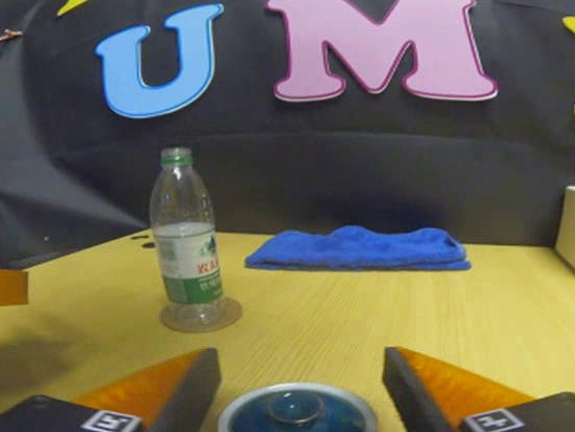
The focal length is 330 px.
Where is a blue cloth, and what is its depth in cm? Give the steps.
Pixel: (357, 249)
Edge pixels: (259, 247), (463, 247)
Span in pixels = 463 - 259 = 204 px
True span ≈ 35.7 cm
Depth = focal length * true span / span in pixels = 330 * 35.7 / 204 = 57.8 cm
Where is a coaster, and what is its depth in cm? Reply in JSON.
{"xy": [233, 314], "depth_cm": 39.2}
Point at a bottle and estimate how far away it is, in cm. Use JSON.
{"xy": [182, 220], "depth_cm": 33.2}
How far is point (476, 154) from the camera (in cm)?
50.8
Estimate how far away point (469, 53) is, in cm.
43.6
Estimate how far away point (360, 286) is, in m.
0.460
